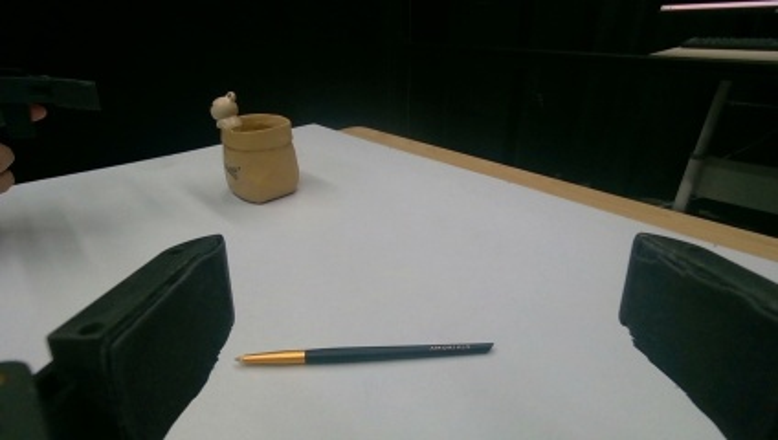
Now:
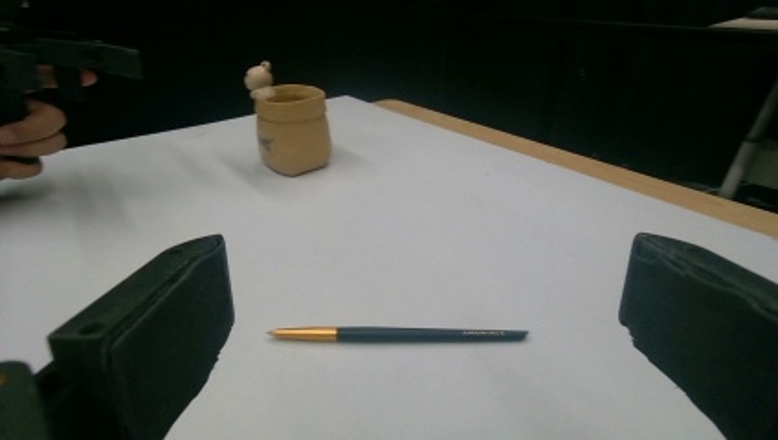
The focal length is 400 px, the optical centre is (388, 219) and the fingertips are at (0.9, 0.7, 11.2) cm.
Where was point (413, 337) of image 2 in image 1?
[382, 355]
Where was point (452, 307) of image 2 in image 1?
[421, 323]
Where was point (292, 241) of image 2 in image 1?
[261, 266]
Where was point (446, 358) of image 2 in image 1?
[416, 374]
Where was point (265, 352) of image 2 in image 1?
[233, 379]
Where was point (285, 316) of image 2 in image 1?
[253, 341]
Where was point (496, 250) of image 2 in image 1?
[464, 267]
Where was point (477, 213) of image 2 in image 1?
[445, 232]
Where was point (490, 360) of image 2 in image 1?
[460, 373]
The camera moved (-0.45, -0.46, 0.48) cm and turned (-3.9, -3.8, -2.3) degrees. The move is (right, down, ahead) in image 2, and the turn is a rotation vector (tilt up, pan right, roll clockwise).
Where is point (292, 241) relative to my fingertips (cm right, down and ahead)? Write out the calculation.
Match in image 1: (261, 266)
Lens distortion: small
Without the rotation = (261, 266) rotated by (3.9, 3.8, 2.3) degrees = (289, 233)
Shift in y = 233 - 241 = -8 px, too small to triangulate
Depth by eye ~ 31.5 cm
Right of the camera = (x - centre x) * depth / focal length = (292 - 388) * 31.5 / 400 = -7.6 cm
Down from the camera = (y - centre y) * depth / focal length = (241 - 219) * 31.5 / 400 = 1.7 cm
Offset = (right, down, depth) - fingertips = (-7.6, 1.7, 31.5) - (0.9, 0.7, 11.2) = (-8.5, 1.0, 20.3) cm
Would the fingertips close on that exact spot? no
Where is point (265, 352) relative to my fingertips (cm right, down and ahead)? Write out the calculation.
Match in image 1: (233, 379)
Lens distortion: small, but there's too little parallax to triangulate reliably
Depth by eye ~ 22.0 cm
Right of the camera = (x - centre x) * depth / focal length = (265 - 388) * 22.0 / 400 = -6.8 cm
Down from the camera = (y - centre y) * depth / focal length = (352 - 219) * 22.0 / 400 = 7.3 cm
Offset = (right, down, depth) - fingertips = (-6.8, 7.3, 22.0) - (0.9, 0.7, 11.2) = (-7.7, 6.6, 10.8) cm
Would the fingertips close on that exact spot? no
